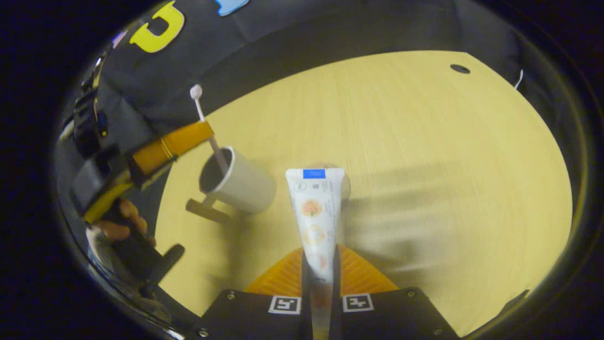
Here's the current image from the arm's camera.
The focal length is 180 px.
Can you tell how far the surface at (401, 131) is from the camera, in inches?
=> 9.2 in.
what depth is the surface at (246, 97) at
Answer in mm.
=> 558 mm.
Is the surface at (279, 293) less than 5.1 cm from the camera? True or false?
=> False.
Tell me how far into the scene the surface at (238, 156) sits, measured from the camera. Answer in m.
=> 0.215 m.
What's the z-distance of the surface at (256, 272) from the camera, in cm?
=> 20.7 cm.
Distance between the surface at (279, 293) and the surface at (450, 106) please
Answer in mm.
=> 356 mm.
